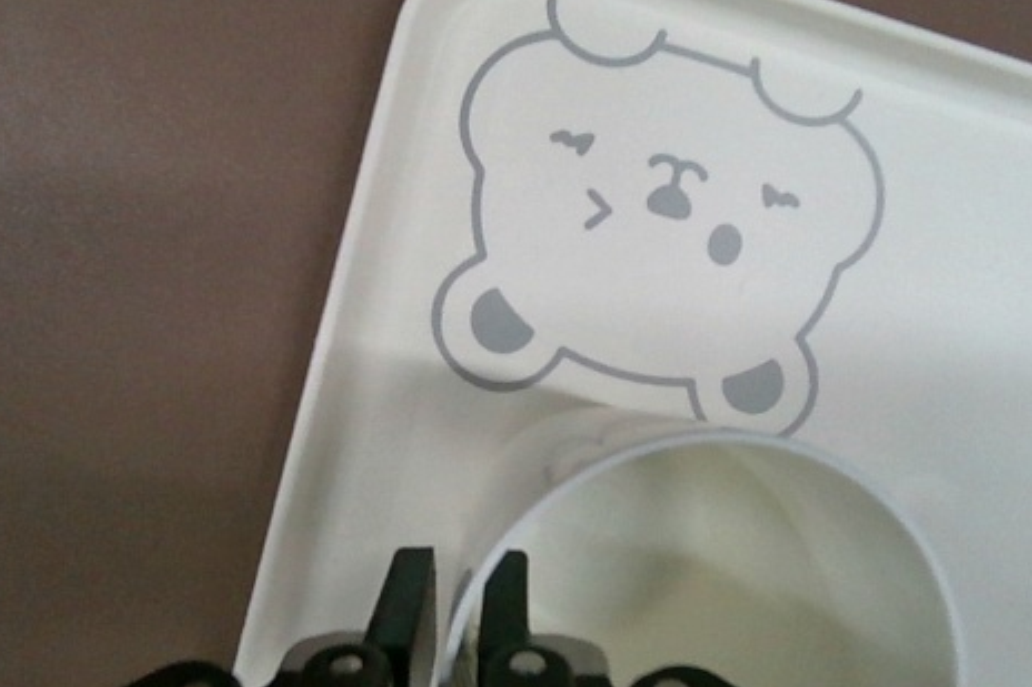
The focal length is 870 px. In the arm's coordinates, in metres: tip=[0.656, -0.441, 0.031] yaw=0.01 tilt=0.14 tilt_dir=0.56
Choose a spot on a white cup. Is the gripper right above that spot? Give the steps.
White cup: pixel (735, 552)
Spot straight below the gripper: (457, 631)
Error right in the picture ≈ 0.065 m
Error up in the picture ≈ 0.004 m
Picture right, in the arm's axes = (cos(yaw), sin(yaw)) = (cos(0.01), sin(0.01)) = (1.000, 0.010)
Picture up, in the arm's axes = (-sin(yaw), cos(yaw)) = (-0.010, 1.000)
Move = error right × picture right + error up × picture up = 0.065 × (1.000, 0.010) + 0.004 × (-0.010, 1.000) = (0.065, 0.005) m
New position = tip + move = (0.656, -0.441) + (0.065, 0.005) = (0.721, -0.436) m
Distance to move = √(0.065² + 0.005²) = 0.065 m
Lined up (within 0.02 m)? 0.065 ≥ 0.02, so no
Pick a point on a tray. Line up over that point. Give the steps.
Tray: pixel (666, 183)
Spot straight below the gripper: (457, 631)
Error right in the picture ≈ 0.052 m
Error up in the picture ≈ 0.089 m
Picture right, in the arm's axes = (cos(yaw), sin(yaw)) = (cos(0.01), sin(0.01)) = (1.000, 0.010)
Picture up, in the arm's axes = (-sin(yaw), cos(yaw)) = (-0.010, 1.000)
Move = error right × picture right + error up × picture up = 0.052 × (1.000, 0.010) + 0.089 × (-0.010, 1.000) = (0.051, 0.090) m
New position = tip + move = (0.656, -0.441) + (0.051, 0.090) = (0.707, -0.351) m
Distance to move = √(0.051² + 0.090²) = 0.103 m
Lined up before moving (within 0.02 m)? 0.103 ≥ 0.02, so no
